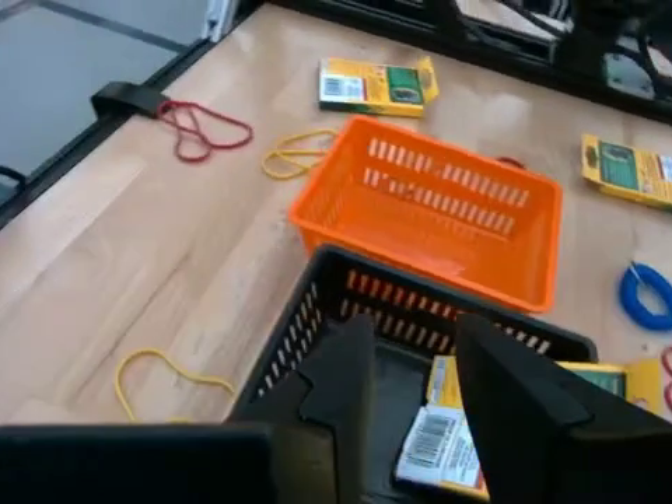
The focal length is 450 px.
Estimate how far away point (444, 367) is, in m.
0.251
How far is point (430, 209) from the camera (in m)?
0.348
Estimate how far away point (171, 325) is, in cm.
26.4
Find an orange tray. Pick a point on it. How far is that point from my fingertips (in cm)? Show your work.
Where the fingertips would meet: at (412, 330), depth ≈ 10.9 cm
Orange tray: at (430, 226), depth ≈ 34.1 cm
Forward = object depth - fingertip depth = 34.1 - 10.9 = 23.2 cm
Right of the fingertips ≈ 3.6 cm
Down from the fingertips ≈ -3.9 cm
Straight-line distance = √(forward² + right² + down²) = √(23.2² + 3.6² + (-3.9)²) = 23.8 cm
